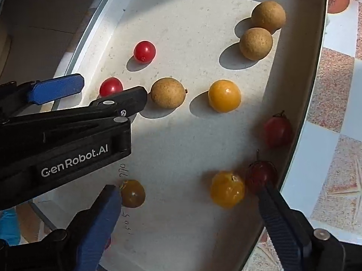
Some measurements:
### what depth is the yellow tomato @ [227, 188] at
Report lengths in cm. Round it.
~14 cm

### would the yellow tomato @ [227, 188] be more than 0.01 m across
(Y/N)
Y

